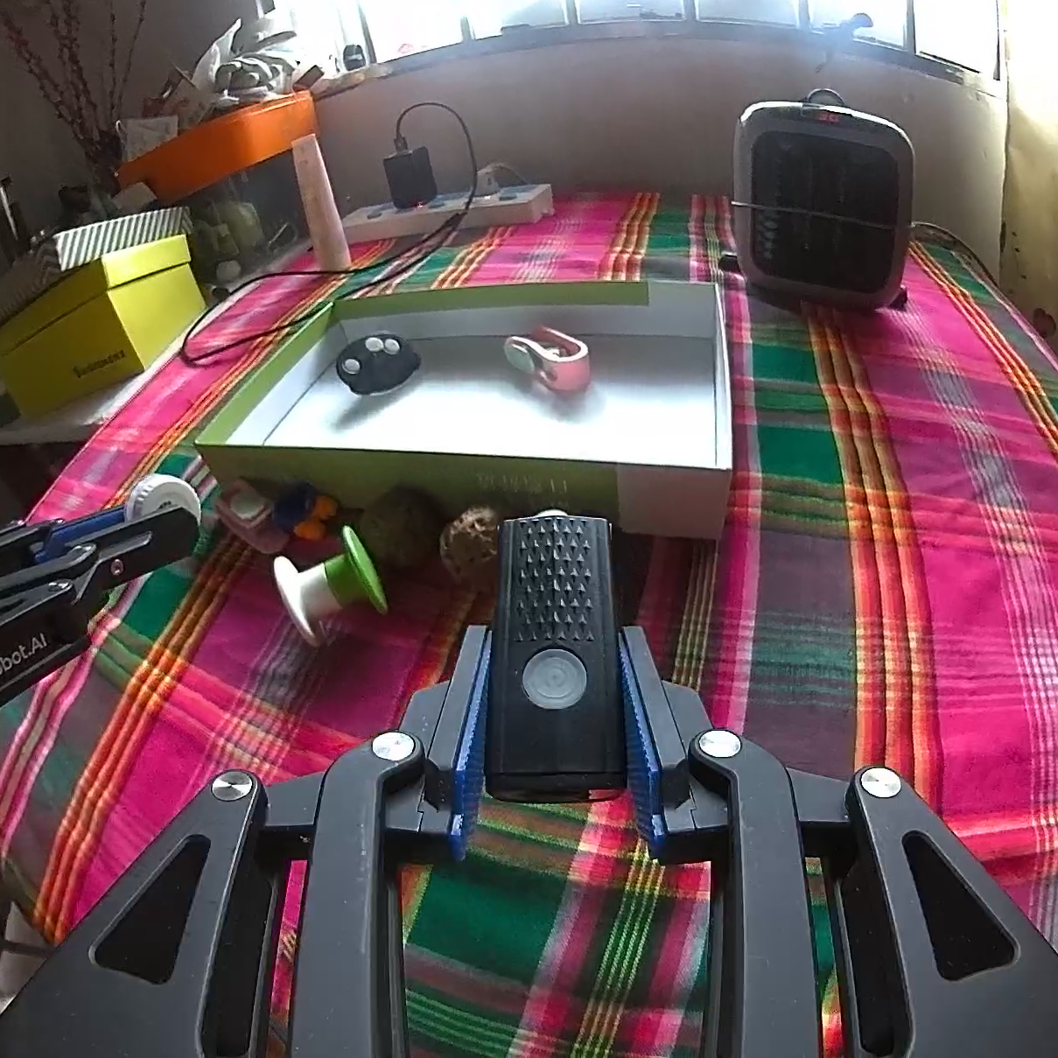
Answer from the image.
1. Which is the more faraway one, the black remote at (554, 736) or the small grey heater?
small grey heater
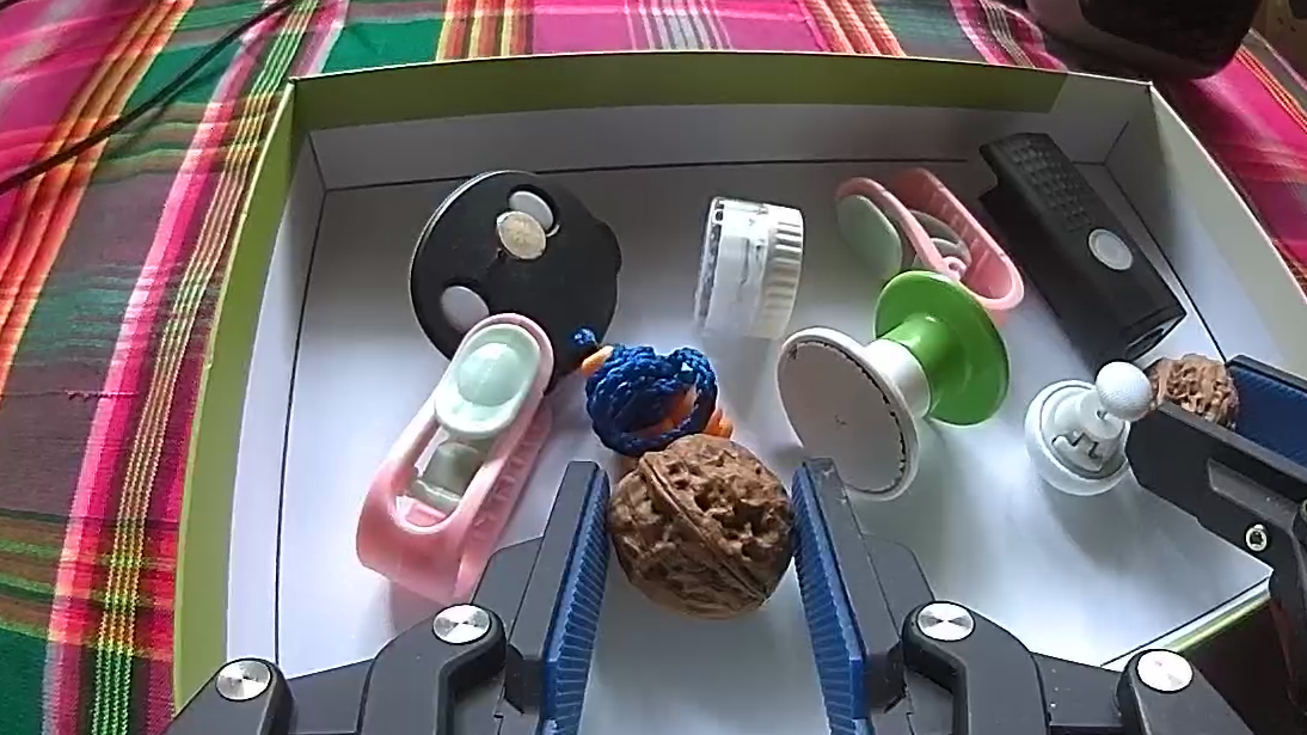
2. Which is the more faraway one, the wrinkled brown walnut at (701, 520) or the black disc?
black disc
